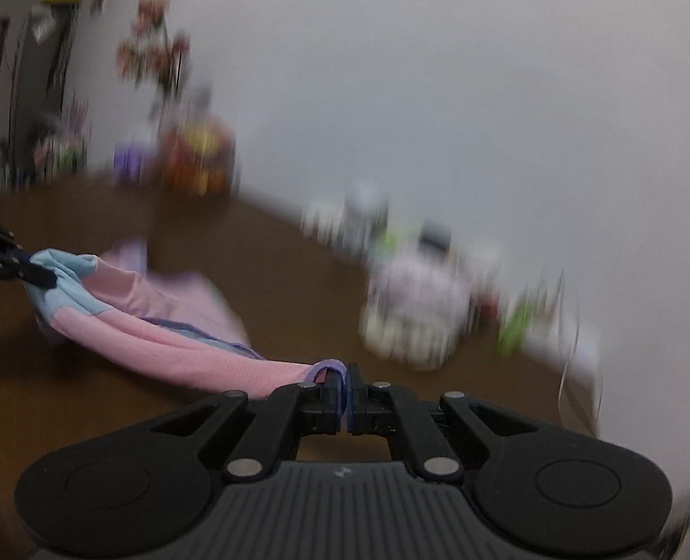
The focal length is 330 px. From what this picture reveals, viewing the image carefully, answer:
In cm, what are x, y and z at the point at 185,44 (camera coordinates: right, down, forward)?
(-42.6, -63.4, 66.6)

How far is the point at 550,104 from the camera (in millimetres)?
442

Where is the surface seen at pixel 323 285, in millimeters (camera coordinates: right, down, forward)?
(-34, 9, 549)

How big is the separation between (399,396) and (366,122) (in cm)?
65.6

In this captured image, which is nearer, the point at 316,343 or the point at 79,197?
the point at 316,343

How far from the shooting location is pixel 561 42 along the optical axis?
383 millimetres

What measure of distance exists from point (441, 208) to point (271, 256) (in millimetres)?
326

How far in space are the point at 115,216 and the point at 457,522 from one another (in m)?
0.75

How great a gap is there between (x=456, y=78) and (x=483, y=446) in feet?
2.08

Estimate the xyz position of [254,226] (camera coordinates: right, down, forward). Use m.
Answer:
(-0.188, -0.113, 0.686)

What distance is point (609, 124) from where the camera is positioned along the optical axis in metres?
0.39

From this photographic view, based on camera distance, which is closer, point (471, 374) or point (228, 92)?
point (471, 374)

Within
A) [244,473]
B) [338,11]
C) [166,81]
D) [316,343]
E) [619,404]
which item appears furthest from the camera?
[166,81]

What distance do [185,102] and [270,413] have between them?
94.9cm

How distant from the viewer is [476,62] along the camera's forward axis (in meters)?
0.48

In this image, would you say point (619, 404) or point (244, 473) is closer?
point (244, 473)

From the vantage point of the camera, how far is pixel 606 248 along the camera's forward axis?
1.501 feet

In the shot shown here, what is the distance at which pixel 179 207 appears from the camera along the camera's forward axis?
0.68 m

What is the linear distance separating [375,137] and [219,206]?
38.1 cm

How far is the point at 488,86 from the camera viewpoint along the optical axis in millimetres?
491

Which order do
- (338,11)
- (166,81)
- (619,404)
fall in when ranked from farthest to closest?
(166,81) → (338,11) → (619,404)

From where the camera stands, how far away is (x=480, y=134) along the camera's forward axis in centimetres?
53.0

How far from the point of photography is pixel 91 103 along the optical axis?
56.12 inches
